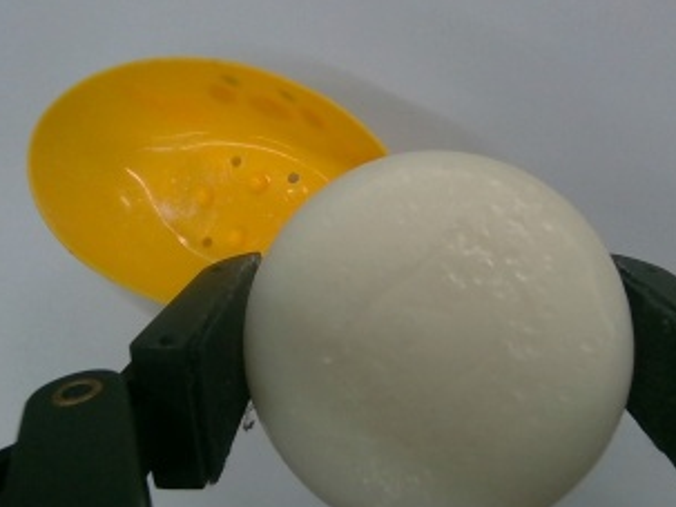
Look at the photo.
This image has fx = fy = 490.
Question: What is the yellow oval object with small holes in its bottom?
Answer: It looks like a shallow plastic dish, perhaps a soap dish.

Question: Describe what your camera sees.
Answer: A round, off-white object is held between two dark gripper fingers, with a yellow oval dish behind it on a pale surface.

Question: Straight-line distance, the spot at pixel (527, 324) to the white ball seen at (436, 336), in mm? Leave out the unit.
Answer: 14

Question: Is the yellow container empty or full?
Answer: The part of it that you can see is empty.

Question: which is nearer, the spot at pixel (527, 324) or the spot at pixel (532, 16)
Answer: spot at pixel (527, 324)

